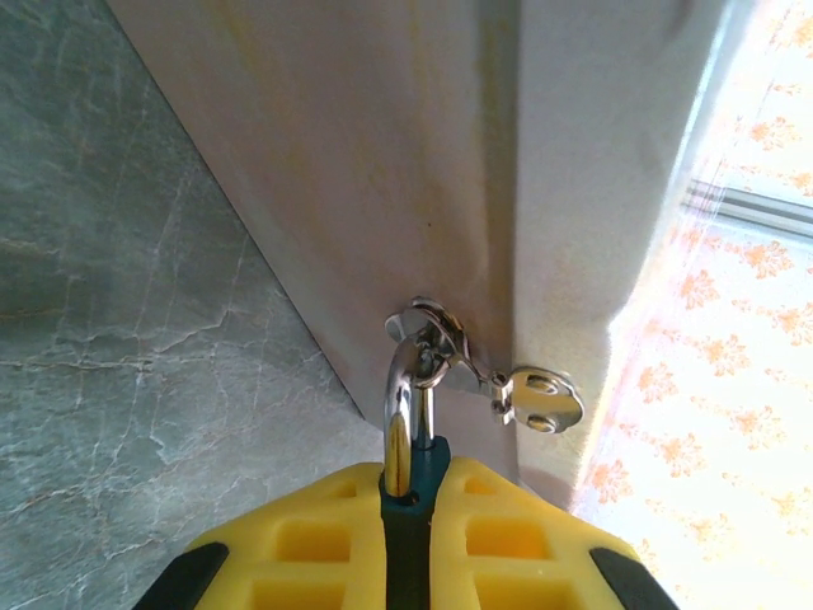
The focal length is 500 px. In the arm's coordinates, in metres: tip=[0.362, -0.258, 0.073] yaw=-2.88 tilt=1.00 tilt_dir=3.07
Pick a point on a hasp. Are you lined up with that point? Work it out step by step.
Hasp: at (438, 341)
Going straight down, the gripper lands at: (200, 360)
Error right in the picture ~ 0.010 m
Error up in the picture ~ 0.031 m
Picture right, in the arm's axes = (cos(yaw), sin(yaw)) = (cos(-2.88), sin(-2.88)) = (-0.966, -0.259)
Picture up, in the arm's axes = (-sin(yaw), cos(yaw)) = (0.259, -0.966)
Move = error right * picture right + error up * picture up = 0.010 * (-0.966, -0.259) + 0.031 * (0.259, -0.966) = (-0.002, -0.033) m
New position = tip + move = (0.362, -0.258) + (-0.002, -0.033) = (0.360, -0.291) m
Distance to move = sqrt((-0.002)**2 + (-0.033)**2) = 0.033 m
Lined up (within 0.02 m)? 0.033 >= 0.02, so no
